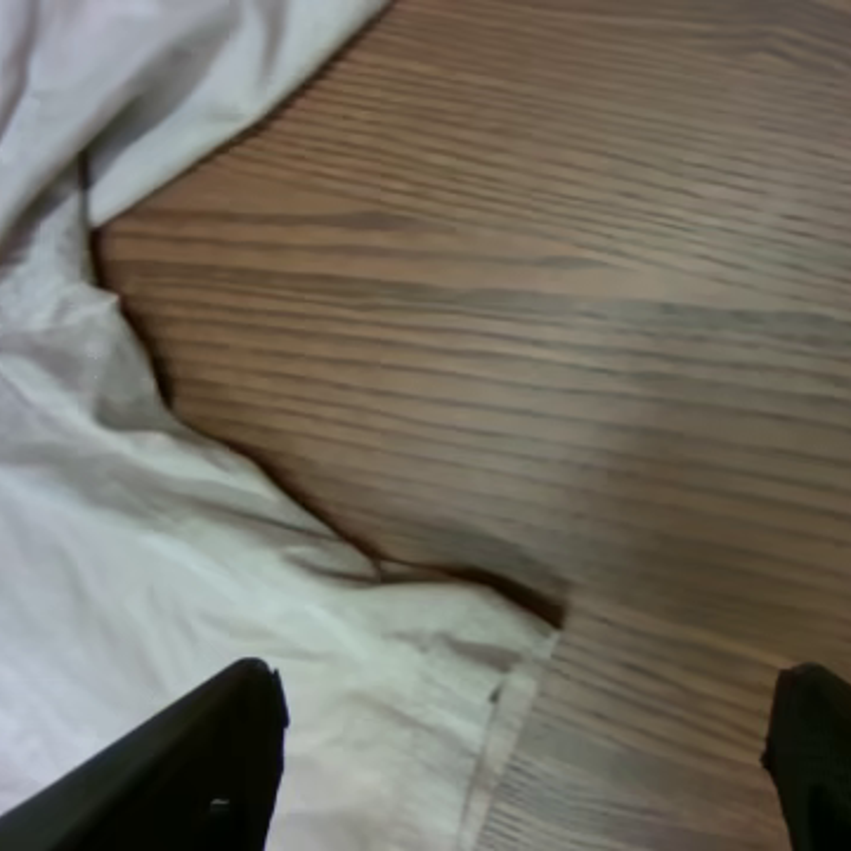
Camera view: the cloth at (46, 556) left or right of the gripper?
Left

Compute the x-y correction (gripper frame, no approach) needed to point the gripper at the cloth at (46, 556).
Left 20.6 cm, down 11.6 cm

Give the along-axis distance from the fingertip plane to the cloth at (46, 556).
19.8 cm

